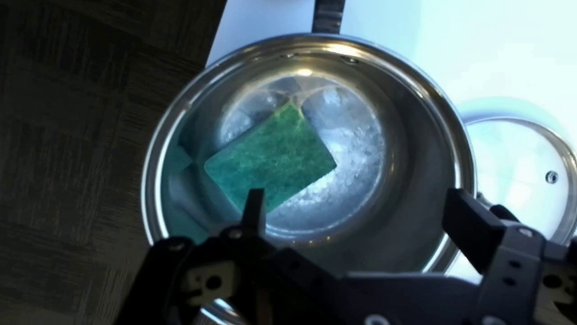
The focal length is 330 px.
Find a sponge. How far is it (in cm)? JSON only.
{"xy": [273, 157], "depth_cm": 25.0}
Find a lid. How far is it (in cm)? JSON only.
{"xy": [518, 167], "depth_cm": 28.0}
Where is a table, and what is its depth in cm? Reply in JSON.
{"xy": [451, 54], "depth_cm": 25.2}
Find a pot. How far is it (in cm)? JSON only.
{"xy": [419, 145], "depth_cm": 22.4}
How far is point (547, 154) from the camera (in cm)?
27.8
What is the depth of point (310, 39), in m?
0.160
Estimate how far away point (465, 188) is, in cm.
18.4
